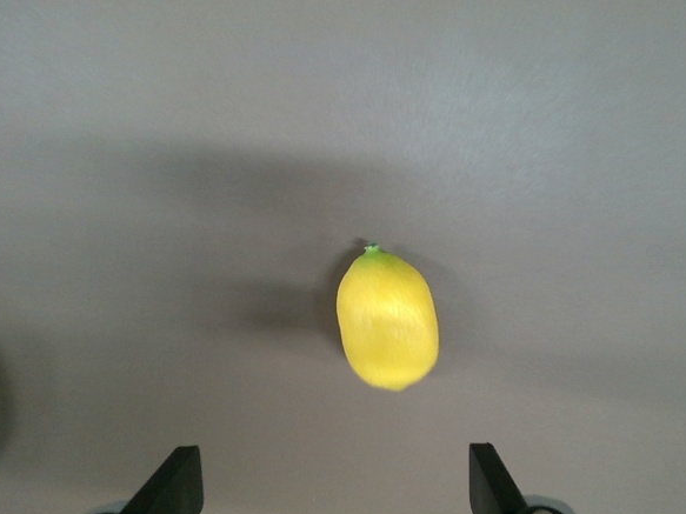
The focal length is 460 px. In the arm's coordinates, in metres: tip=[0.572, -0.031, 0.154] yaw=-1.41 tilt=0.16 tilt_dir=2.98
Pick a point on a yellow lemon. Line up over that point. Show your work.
Yellow lemon: at (385, 305)
Going straight down, the gripper lands at: (355, 336)
Error right in the image: about 0.017 m
Error up in the image: about 0.019 m
Image right, in the arm's axes = (cos(yaw), sin(yaw)) = (cos(-1.41), sin(-1.41)) = (0.160, -0.987)
Image up, in the arm's axes = (-sin(yaw), cos(yaw)) = (0.987, 0.160)
Move = error right * image right + error up * image up = 0.017 * (0.160, -0.987) + 0.019 * (0.987, 0.160) = (0.021, -0.014) m
New position = tip + move = (0.572, -0.031) + (0.021, -0.014) = (0.593, -0.045) m
Length of the move = sqrt(0.021^2 + (-0.014)^2) = 0.025 m
Lined up to begin with (within 0.02 m)? 0.025 >= 0.02, so no
